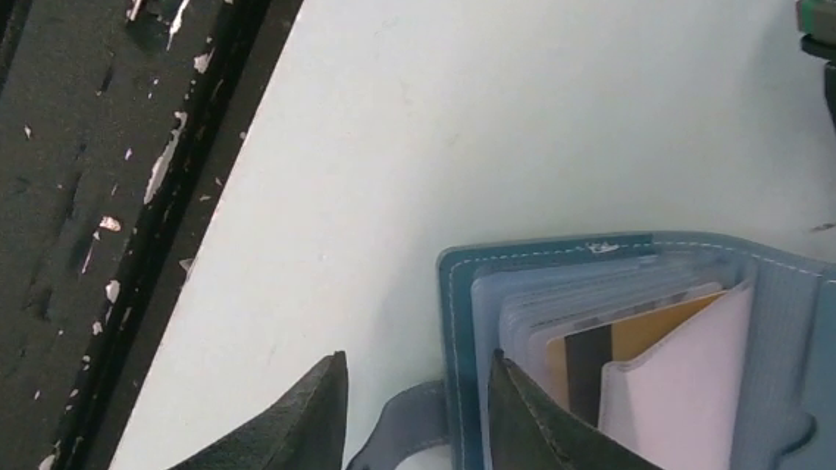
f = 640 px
> right shift needed to reach the white card @ <676, 400>?
(A) No
(B) Yes
B
> How far back from the lens is the tan-orange card @ <639, 338>?
(A) 6.5 in
(B) 12.4 in
A
> Horizontal alignment with the tan-orange card @ <639, 338> requires moving which way, left or right?
(A) left
(B) right
B
